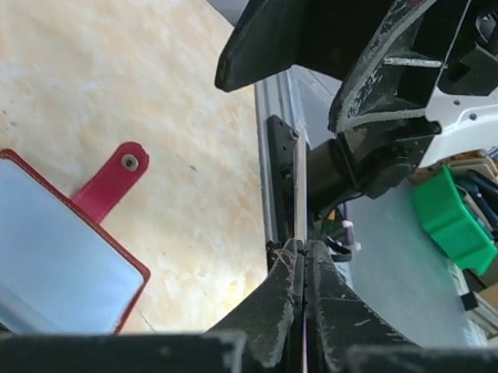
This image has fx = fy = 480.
Ignore everything else; how wide is the green bin? Tell me briefly. Approximately 3.1 inches.
Compute the real length of the green bin. Tell me briefly. I'd guess 8.0 inches.
